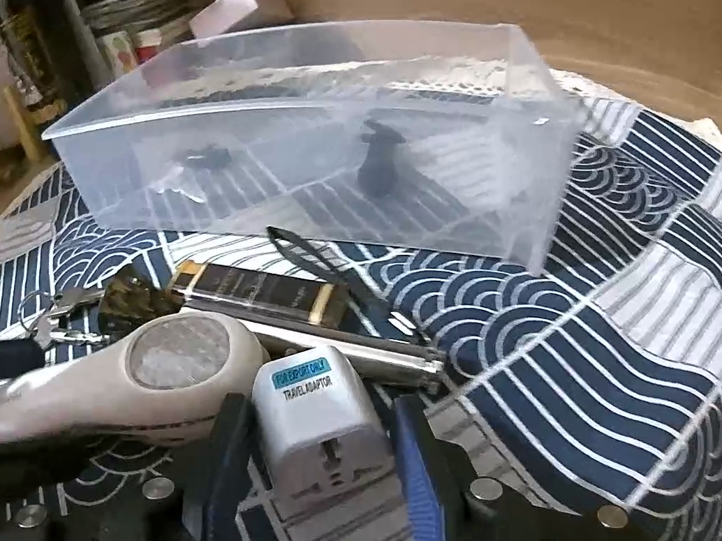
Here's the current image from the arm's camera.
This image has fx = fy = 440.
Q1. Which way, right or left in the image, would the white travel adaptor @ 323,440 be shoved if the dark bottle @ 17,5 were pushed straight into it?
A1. right

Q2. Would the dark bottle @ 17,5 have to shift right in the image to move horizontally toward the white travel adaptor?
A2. yes

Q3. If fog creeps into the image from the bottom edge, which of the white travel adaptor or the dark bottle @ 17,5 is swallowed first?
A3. the white travel adaptor

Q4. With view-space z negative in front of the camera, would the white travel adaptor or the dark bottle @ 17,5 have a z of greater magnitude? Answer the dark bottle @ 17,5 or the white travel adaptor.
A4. the dark bottle

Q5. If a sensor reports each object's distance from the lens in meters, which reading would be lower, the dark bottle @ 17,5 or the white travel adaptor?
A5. the white travel adaptor

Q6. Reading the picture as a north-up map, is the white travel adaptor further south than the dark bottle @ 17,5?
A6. yes

